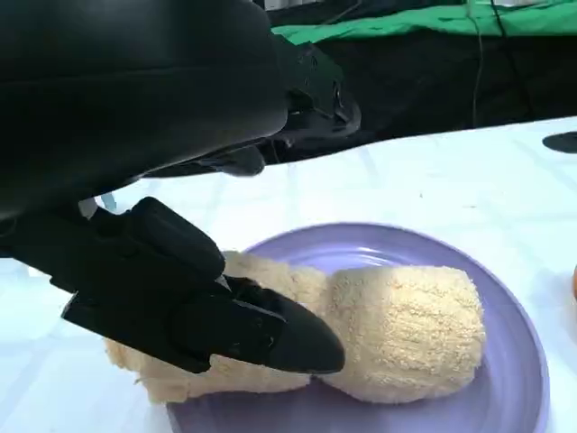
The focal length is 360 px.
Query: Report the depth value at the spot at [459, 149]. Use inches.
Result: 16.7
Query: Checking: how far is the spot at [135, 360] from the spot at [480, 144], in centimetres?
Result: 42.8
